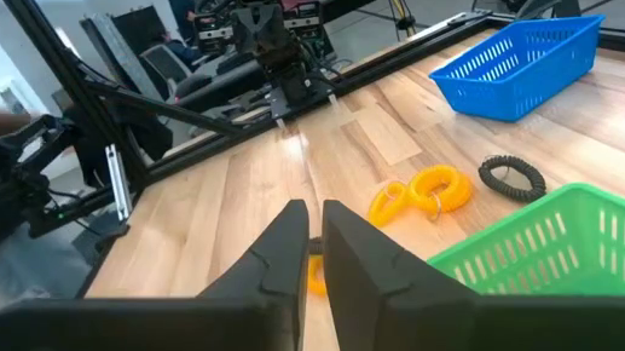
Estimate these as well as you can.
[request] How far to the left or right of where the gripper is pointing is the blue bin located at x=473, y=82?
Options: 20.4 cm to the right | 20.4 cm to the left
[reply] 20.4 cm to the right
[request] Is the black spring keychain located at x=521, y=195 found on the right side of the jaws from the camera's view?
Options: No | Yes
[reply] Yes
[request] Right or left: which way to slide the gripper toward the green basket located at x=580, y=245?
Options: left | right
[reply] right
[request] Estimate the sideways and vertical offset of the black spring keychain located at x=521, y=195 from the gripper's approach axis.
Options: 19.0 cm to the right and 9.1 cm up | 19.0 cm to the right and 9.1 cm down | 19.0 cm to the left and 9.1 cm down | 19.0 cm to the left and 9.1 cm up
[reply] 19.0 cm to the right and 9.1 cm down
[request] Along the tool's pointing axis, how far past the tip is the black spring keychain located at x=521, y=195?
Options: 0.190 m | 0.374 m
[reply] 0.190 m
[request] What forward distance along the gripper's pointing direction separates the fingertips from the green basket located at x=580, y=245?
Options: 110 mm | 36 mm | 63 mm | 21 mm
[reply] 110 mm
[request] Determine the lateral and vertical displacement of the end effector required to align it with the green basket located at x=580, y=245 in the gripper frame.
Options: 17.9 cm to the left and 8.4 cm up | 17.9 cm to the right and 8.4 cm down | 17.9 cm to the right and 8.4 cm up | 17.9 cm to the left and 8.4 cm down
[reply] 17.9 cm to the right and 8.4 cm down
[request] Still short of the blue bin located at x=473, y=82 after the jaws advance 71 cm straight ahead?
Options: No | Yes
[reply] No
